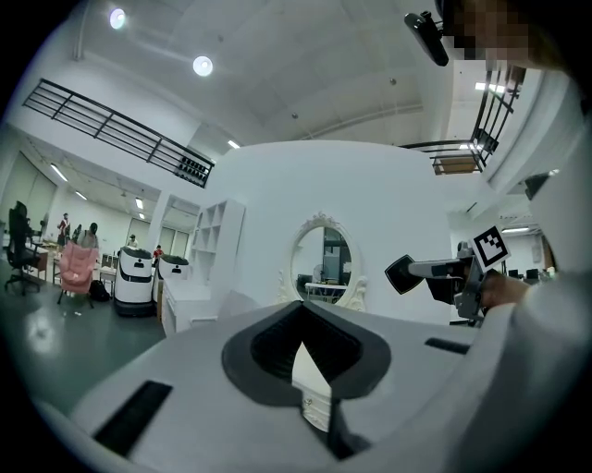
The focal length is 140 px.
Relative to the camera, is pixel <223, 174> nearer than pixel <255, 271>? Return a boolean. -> False
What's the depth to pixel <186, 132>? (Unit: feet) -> Approx. 8.9 ft.
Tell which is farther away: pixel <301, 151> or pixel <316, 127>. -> Pixel <316, 127>.
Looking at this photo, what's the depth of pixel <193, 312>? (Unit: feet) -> Approx. 3.4 ft.
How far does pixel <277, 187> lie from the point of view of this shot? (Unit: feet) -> Approx. 4.7 ft.
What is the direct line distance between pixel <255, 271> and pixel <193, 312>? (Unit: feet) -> Approx. 2.4 ft.
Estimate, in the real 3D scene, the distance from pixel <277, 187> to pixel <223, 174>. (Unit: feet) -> Approx. 6.0 ft.
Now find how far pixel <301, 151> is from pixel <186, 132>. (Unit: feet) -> Approx. 12.7 ft.
